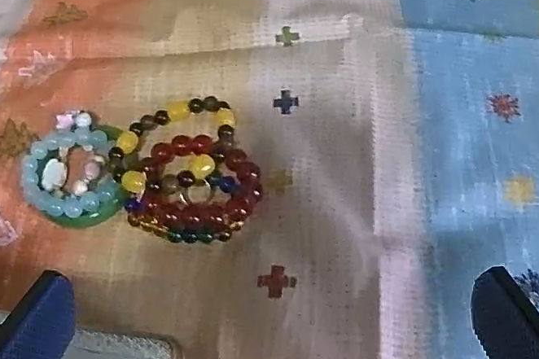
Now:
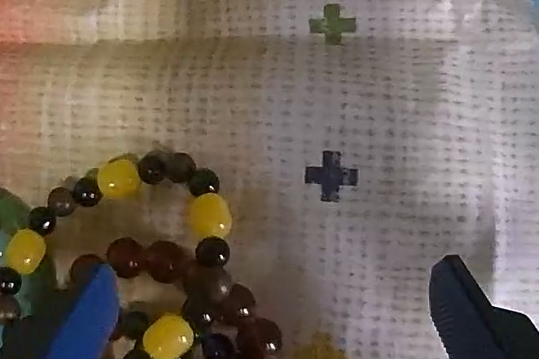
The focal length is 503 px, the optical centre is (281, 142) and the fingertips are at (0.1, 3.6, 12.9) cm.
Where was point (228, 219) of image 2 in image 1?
[233, 119]
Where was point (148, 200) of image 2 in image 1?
[193, 119]
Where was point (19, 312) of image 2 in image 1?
[123, 169]
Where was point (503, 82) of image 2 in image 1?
[375, 52]
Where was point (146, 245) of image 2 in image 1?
[192, 137]
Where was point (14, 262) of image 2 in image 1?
[121, 145]
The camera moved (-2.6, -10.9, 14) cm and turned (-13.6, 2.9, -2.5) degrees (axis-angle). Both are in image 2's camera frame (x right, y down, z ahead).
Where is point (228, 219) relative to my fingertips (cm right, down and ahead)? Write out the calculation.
Same point in image 1: (233, 119)
Lens distortion: small
Corrected for the turn = (233, 119) rotated by (13.6, -2.9, 2.5) degrees = (208, -8)
Parallax in y = -8 − 219 = -227 px
Pixels from centre = -8 − 142 = -150 px
Depth = (focal length × move down − pixels from centre × move ahead) ÷ parallax = (503 × (-10.9) − (-150) × 14) ÷ (-227) = (-5482.7 − (-2100)) ÷ (-227) = -3382.7 ÷ (-227) = 14.9 cm
Right of the camera = (x − centre x) × depth ÷ focal length = (228 − 281) × 14.9 ÷ 503 = -1.6 cm
Down from the camera = (y − centre y) × depth ÷ focal length = (219 − 142) × 14.9 ÷ 503 = 2.3 cm
From the fingertips = (right, down, depth) − fingertips = (-1.6, 2.3, 14.9) − (0.1, 3.6, 12.9) = (-1.7, -1.3, 2.0) cm
Is that point where the fingertips would close? no
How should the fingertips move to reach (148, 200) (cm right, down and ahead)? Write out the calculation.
Same point in image 1: (193, 119)
Lens distortion: small
Corrected for the turn = (193, 119) rotated by (13.6, -2.9, 2.5) degrees = (166, -10)
Parallax in y = -10 − 200 = -210 px
Pixels from centre = -10 − 142 = -152 px
Depth = (focal length × move down − pixels from centre × move ahead) ÷ parallax = (503 × (-10.9) − (-152) × 14) ÷ (-210) = (-5482.7 − (-2128)) ÷ (-210) = -3354.7 ÷ (-210) = 16.0 cm
Right of the camera ≈ -4.4 cm
Down from the camera ≈ 1.9 cm
From the fingertips = (right, down, depth) − fingertips = (-4.4, 1.9, 16.0) − (0.1, 3.6, 12.9) = (-4.5, -1.7, 3.1) cm
Is that point where the fingertips would close? no
